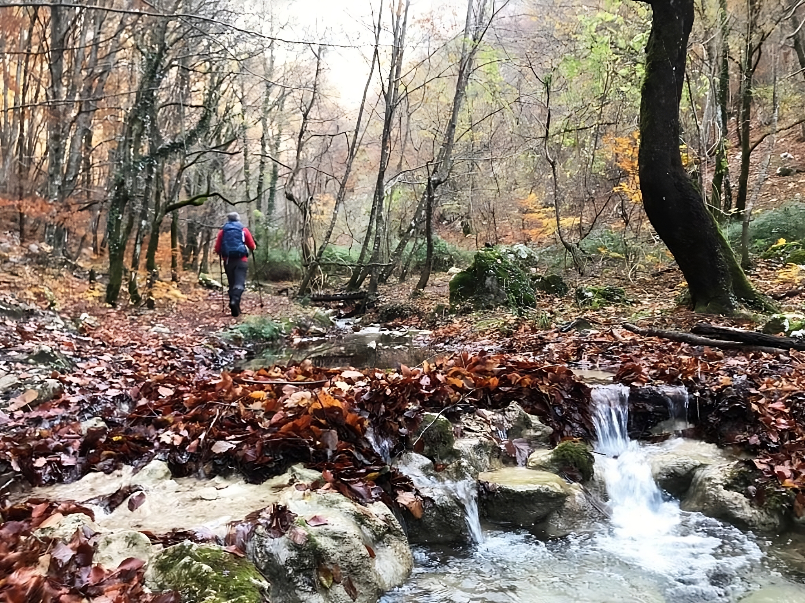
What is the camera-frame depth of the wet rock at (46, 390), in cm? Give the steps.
Edges: (33, 401), (63, 390)
Physical size across the line of sight: about 31.6 cm
Size in pixels = sqrt((63 - 33)^2 + (401 - 390)^2) = 32 px
Focal length: about 540 px
Distance = focal length * physical size / size in pixels = 540 * 31.6 / 32 = 533.2 cm
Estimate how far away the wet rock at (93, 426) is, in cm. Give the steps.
Edges: (80, 429), (105, 422)
Physical size across the line of sight: about 20.4 cm
Size in pixels = sqrt((105 - 80)^2 + (429 - 422)^2) = 26 px
Distance = focal length * physical size / size in pixels = 540 * 20.4 / 26 = 423.7 cm
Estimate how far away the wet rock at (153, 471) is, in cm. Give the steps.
Edges: (131, 482), (168, 467)
Physical size across the line of sight: about 25.4 cm
Size in pixels = sqrt((168 - 131)^2 + (482 - 467)^2) = 40 px
Distance = focal length * physical size / size in pixels = 540 * 25.4 / 40 = 342.9 cm
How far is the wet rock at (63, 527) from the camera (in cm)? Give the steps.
Edges: (34, 533), (96, 524)
Physical size across the line of sight: about 31.0 cm
Size in pixels = sqrt((96 - 34)^2 + (533 - 524)^2) = 63 px
Distance = focal length * physical size / size in pixels = 540 * 31.0 / 63 = 265.7 cm
